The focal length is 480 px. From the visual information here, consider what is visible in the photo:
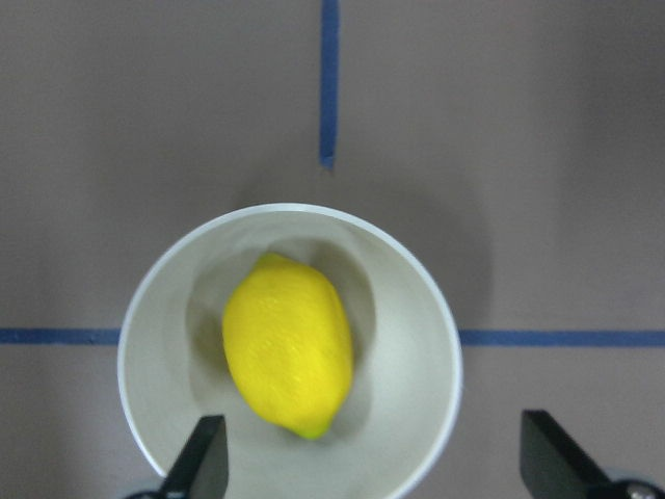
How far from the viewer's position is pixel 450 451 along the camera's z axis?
0.287 meters

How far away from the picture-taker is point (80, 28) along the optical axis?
0.263 metres

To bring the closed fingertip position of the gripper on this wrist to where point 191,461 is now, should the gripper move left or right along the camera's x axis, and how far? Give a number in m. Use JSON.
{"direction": "left", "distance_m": 0.047}

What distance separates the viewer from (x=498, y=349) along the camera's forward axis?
277 millimetres

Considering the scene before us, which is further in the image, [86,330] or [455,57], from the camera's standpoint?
[86,330]

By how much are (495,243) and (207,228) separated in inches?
6.21

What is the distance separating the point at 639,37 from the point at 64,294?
348 millimetres

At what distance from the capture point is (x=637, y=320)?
0.890ft

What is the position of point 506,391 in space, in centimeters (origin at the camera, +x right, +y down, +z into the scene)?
(10.0, 8.2, 28.0)

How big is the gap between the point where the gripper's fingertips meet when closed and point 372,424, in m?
0.106

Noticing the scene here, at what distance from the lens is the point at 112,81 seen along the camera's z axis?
10.47 inches

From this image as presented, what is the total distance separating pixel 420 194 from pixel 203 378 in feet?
0.506

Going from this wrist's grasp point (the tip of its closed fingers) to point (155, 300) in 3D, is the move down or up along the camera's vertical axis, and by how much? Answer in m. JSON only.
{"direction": "up", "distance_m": 0.035}

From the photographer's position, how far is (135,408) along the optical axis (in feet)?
0.715

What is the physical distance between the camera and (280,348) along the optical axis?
0.220 m

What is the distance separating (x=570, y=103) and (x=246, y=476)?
0.844ft

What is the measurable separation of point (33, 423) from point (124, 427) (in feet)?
0.188

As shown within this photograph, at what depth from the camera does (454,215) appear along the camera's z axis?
0.268 meters

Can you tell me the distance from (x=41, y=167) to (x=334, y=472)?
0.766 feet

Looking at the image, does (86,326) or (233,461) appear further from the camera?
(86,326)

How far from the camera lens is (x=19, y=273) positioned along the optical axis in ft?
0.930

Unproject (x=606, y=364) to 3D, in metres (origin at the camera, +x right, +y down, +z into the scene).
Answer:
(0.155, 0.066, 0.275)

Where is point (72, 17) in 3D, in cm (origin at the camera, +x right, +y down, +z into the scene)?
(-14.3, -12.7, 26.2)

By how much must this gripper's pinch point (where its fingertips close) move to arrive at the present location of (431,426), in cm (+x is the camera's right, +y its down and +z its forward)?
(3.3, 2.3, 6.1)

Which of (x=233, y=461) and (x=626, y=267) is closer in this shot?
(x=233, y=461)
